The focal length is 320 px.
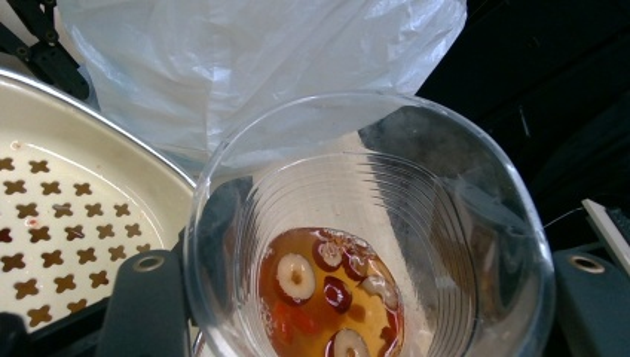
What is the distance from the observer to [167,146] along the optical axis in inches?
9.20

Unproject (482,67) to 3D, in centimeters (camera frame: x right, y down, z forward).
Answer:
(75.8, -49.9, 145.1)

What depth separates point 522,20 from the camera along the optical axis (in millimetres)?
1363

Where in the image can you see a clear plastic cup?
(369, 238)

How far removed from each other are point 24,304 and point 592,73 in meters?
1.747

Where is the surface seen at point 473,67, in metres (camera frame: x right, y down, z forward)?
(0.729, -0.508, 1.476)

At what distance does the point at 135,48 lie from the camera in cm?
18.8

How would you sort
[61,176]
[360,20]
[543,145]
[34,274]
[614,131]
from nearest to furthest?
[34,274] < [61,176] < [360,20] < [614,131] < [543,145]

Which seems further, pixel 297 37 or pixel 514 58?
pixel 514 58

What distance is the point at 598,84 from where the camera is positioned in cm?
130.7

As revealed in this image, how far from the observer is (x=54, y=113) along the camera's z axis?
0.134 m

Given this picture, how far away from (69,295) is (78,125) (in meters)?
0.070

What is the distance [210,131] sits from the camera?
8.57 inches

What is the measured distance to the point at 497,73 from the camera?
141.4 centimetres

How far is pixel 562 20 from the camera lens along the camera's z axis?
4.205ft

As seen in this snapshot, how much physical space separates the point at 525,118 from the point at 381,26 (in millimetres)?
1571

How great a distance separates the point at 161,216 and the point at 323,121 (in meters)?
0.093

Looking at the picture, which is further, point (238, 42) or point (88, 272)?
point (238, 42)
